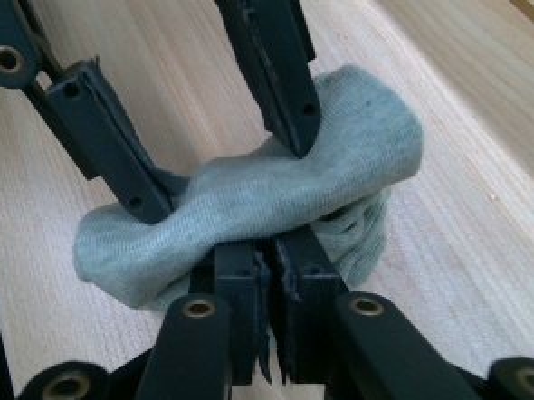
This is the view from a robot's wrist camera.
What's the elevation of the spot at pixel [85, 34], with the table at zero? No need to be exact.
0 centimeters
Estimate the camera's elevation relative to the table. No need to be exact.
12 centimeters
